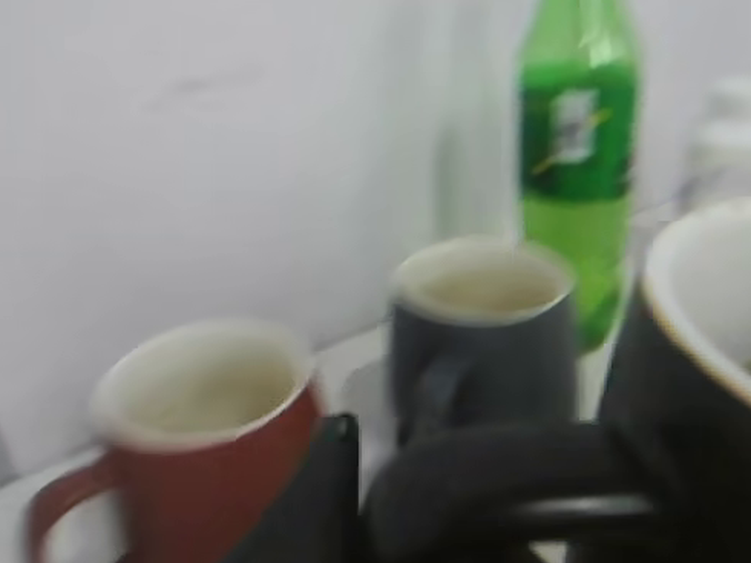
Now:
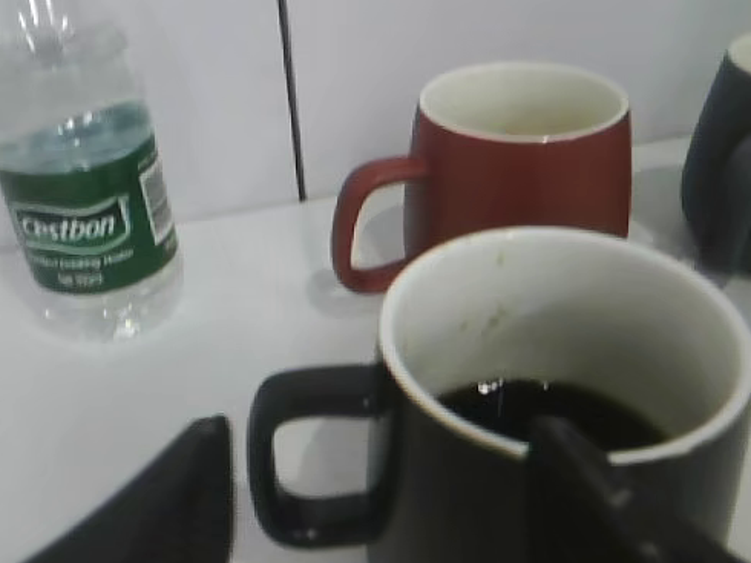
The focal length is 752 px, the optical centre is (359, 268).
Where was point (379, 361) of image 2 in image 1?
out of view
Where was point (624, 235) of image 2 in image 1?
hidden
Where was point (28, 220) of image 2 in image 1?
out of view
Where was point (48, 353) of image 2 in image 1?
out of view
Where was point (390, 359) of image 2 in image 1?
out of view
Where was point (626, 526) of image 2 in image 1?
on the gripper
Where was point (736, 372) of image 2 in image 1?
out of view
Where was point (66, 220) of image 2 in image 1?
out of view
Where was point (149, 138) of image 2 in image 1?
out of view
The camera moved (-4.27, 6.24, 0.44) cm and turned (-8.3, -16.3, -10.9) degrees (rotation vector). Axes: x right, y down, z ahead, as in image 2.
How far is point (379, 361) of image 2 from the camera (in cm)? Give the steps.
In image 1: out of view, so can't triangulate
Depth ≈ 16.9 cm
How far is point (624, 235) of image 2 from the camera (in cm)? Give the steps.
In image 1: hidden, so can't triangulate
Depth ≈ 29.6 cm
